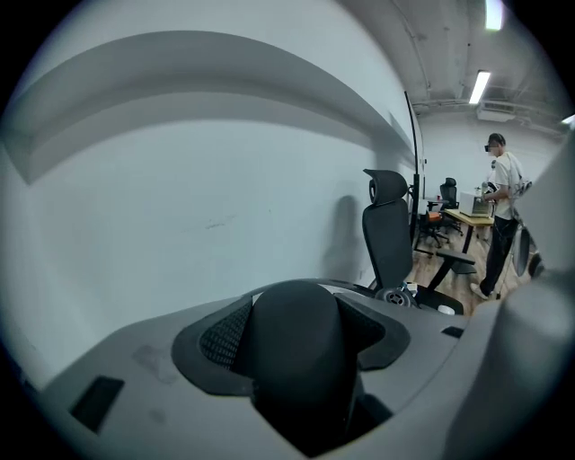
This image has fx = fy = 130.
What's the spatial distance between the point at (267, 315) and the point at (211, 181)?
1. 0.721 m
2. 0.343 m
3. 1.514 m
2. 0.343 m
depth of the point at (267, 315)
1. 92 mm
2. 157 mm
1. 92 mm
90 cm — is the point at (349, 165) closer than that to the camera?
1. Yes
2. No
1. Yes
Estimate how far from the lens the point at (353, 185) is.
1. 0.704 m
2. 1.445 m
1. 0.704 m
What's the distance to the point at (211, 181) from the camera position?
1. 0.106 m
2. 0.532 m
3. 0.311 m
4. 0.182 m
3. 0.311 m
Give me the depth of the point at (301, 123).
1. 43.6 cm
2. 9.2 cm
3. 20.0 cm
1. 43.6 cm
